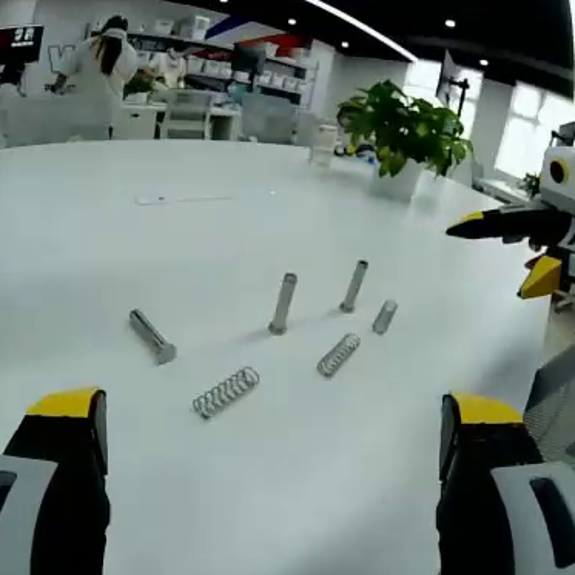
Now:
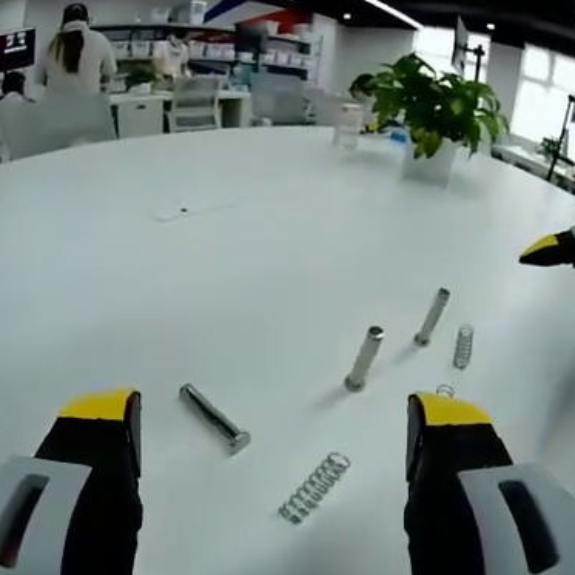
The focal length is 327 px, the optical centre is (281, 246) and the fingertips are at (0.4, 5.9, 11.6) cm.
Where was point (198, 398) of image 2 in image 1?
[141, 318]
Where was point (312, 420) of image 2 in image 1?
[235, 347]
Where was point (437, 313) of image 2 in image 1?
[358, 282]
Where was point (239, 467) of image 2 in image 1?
[165, 373]
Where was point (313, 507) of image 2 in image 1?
[221, 409]
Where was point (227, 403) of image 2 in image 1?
[163, 325]
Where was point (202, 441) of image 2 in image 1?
[139, 350]
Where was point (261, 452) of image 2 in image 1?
[184, 363]
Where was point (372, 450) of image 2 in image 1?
[284, 377]
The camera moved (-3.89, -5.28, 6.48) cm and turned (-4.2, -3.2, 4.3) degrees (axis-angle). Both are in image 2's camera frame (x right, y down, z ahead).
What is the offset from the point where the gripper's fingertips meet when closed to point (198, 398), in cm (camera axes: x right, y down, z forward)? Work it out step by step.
Same point in image 1: (141, 318)
Lens distortion: too large to triangulate
Depth ≈ 19.6 cm
Right of the camera ≈ -5.5 cm
Down from the camera ≈ 10.1 cm
Offset = (right, down, depth) - fingertips = (-5.5, 10.1, 19.6) - (0.4, 5.9, 11.6) = (-5.9, 4.2, 8.0) cm
Between the fingers? no
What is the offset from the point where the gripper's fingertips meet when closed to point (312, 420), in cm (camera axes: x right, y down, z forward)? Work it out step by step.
Same point in image 1: (235, 347)
Lens distortion: too large to triangulate
Depth ≈ 20.2 cm
Right of the camera ≈ 2.1 cm
Down from the camera ≈ 12.0 cm
Offset = (right, down, depth) - fingertips = (2.1, 12.0, 20.2) - (0.4, 5.9, 11.6) = (1.7, 6.1, 8.6) cm
Between the fingers? no
